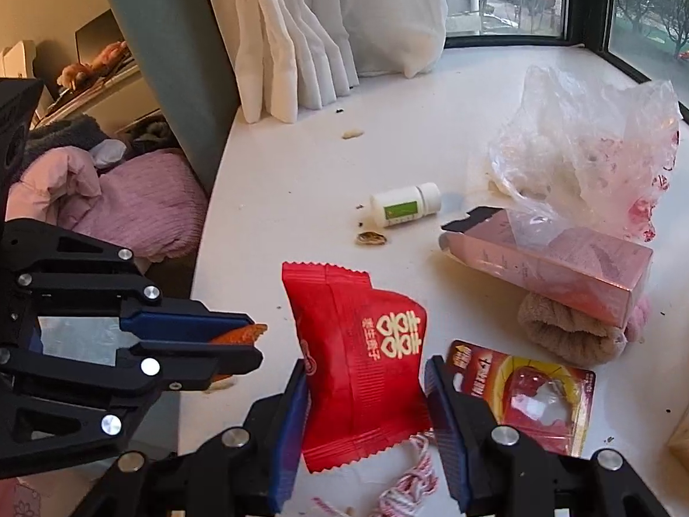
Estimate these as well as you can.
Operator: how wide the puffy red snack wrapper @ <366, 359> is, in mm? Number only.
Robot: 35
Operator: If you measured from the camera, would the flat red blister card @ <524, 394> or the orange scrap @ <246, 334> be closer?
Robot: orange scrap
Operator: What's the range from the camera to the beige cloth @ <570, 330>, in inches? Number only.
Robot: 8.4
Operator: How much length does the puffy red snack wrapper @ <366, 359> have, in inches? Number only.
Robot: 2.4
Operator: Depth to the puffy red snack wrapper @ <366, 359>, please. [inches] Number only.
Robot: 4.0
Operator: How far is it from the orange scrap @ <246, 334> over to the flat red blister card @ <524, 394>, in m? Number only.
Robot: 0.190
